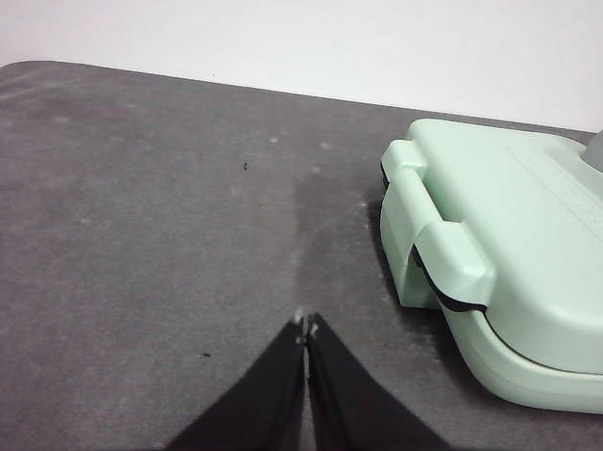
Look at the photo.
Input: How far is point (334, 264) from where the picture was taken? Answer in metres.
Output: Approximately 0.341 metres.
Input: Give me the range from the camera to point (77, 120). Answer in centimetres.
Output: Approximately 49.7 centimetres.
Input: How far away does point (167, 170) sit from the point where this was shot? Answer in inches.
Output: Approximately 17.0 inches.
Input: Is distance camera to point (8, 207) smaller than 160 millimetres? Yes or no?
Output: No.
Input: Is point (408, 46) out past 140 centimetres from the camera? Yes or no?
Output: No.
